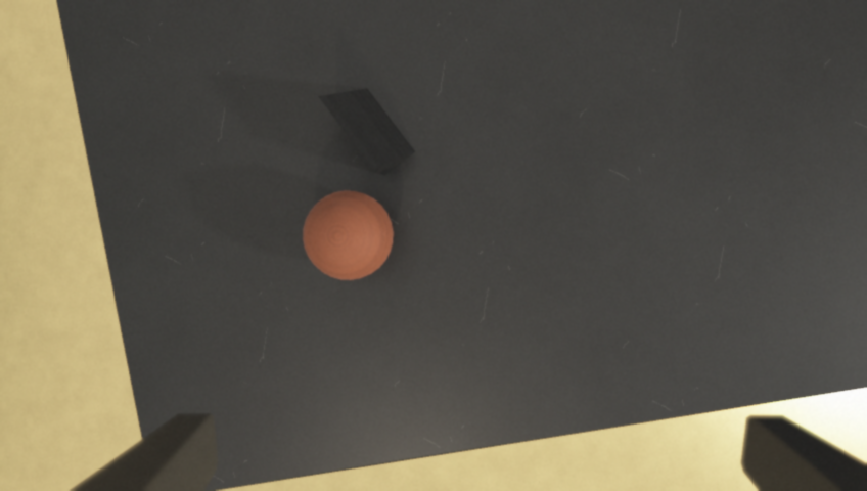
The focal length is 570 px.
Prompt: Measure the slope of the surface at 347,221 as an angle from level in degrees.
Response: 21°.

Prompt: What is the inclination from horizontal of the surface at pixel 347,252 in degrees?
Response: 23°.

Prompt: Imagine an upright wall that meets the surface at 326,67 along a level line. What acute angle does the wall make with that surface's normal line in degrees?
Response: 0°.

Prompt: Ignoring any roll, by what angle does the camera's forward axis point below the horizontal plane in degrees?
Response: 85°.

